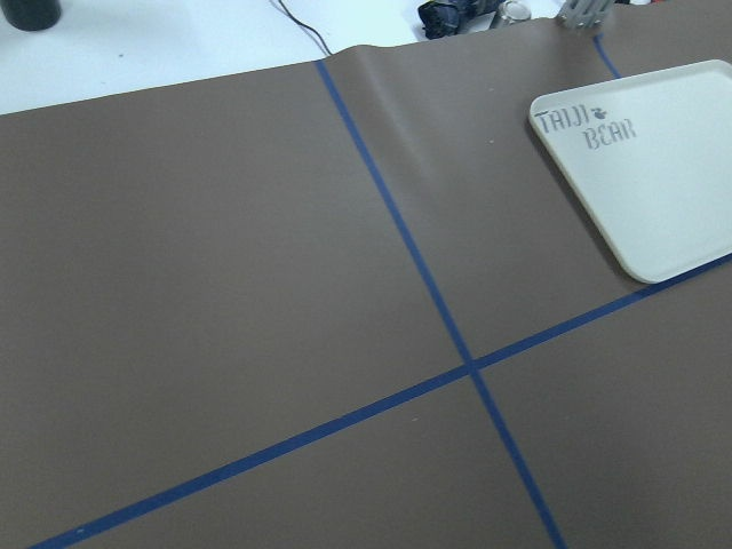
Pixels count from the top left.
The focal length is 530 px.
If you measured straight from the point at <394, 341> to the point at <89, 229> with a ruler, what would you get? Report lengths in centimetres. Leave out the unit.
29.4
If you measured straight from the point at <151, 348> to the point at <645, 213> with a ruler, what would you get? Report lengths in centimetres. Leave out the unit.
55.3
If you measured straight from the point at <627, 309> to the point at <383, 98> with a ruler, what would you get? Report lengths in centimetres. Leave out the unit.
35.6
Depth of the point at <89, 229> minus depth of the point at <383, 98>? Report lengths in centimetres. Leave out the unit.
-14.0
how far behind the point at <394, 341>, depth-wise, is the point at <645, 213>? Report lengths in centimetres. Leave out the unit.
13.0
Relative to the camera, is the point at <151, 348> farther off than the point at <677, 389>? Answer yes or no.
no
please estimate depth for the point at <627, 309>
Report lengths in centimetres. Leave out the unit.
56.1
